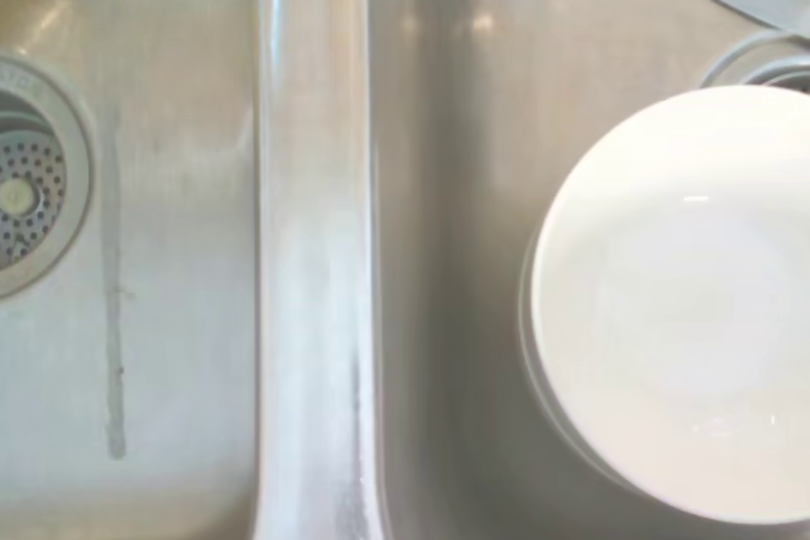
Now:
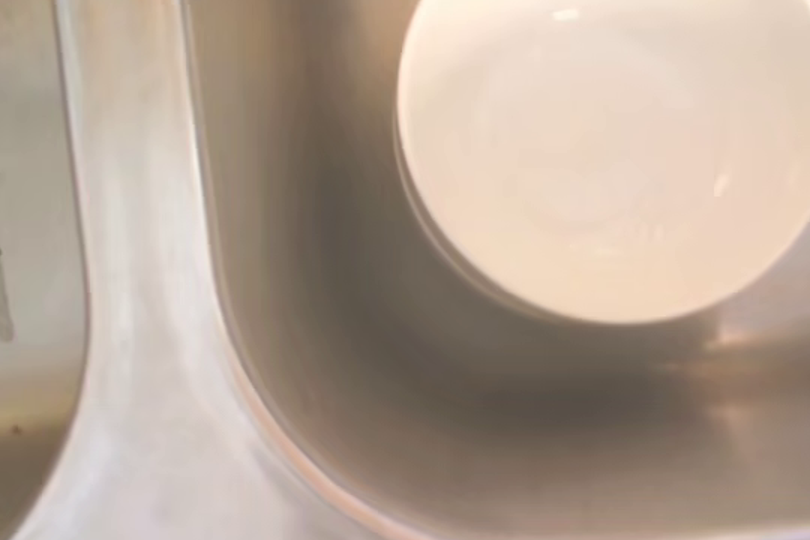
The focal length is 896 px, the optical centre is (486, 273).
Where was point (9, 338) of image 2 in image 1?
[120, 455]
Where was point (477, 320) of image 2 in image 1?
[571, 477]
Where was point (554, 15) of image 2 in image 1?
[685, 205]
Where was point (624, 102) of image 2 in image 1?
[747, 293]
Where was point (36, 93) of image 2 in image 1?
[175, 221]
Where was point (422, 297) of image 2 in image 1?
[518, 449]
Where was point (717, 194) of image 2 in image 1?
out of view
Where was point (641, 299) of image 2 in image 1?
[757, 497]
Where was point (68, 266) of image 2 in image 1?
[183, 387]
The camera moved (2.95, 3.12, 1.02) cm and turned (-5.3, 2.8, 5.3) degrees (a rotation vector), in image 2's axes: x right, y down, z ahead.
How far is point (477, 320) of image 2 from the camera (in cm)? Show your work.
Same point in image 1: (571, 477)
Lens distortion: small
Without the rotation = (571, 477) rotated by (5.3, -2.8, -5.3) degrees = (540, 384)
Disparity in y = 384 - 320 = 64 px
Pixels from centre = 384 - 273 = 111 px
Depth = (focal length * move down - pixels from centre * move ahead) / disparity = (896 * 3.12 - 111 * 1.02) / 64 = (2795.52 - 113.22) / 64 = 2682.3 / 64 = 41.9 cm
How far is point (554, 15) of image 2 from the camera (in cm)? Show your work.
Same point in image 1: (685, 205)
Lens distortion: small
Without the rotation = (685, 205) rotated by (5.3, -2.8, -5.3) degrees = (631, 106)
Disparity in y = 106 - 15 = 91 px
Pixels from centre = 106 - 273 = -167 px
Depth = (focal length * move down - pixels from centre * move ahead) / disparity = (896 * 3.12 - (-167) * 1.02) / 91 = (2795.52 - (-170.34)) / 91 = 2965.86 / 91 = 32.6 cm
